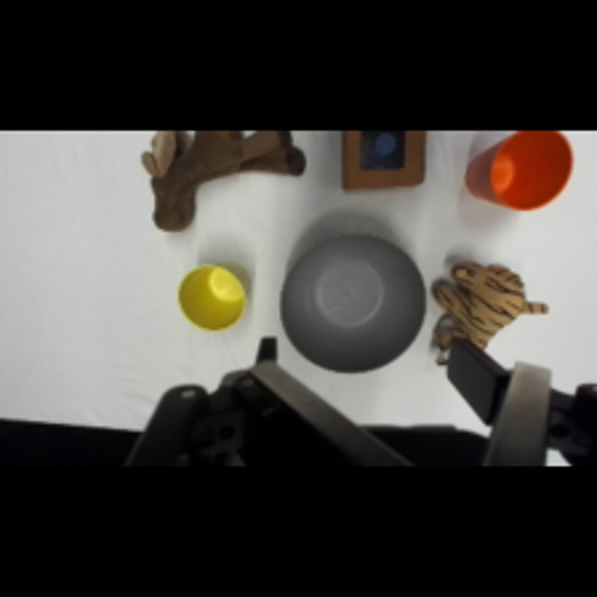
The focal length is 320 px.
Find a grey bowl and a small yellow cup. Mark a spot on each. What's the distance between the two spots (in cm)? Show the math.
Grey bowl: at (353, 302), depth ~ 44.9 cm
Small yellow cup: at (211, 297), depth ~ 44.4 cm
Difference in the image plane ~ 19.5 cm
Depth difference = 44.9 - 44.4 = 0.5 cm
Total distance = sqrt(difference in the image plane**2 + depth difference**2) = sqrt(19.5**2 + 0.5**2) = 19.5 cm
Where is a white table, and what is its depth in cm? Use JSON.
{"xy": [81, 267], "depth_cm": 45.2}
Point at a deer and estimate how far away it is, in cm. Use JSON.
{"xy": [214, 166], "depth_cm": 36.0}
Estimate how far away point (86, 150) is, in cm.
40.8
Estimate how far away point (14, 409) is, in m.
0.523
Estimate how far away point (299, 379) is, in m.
0.486
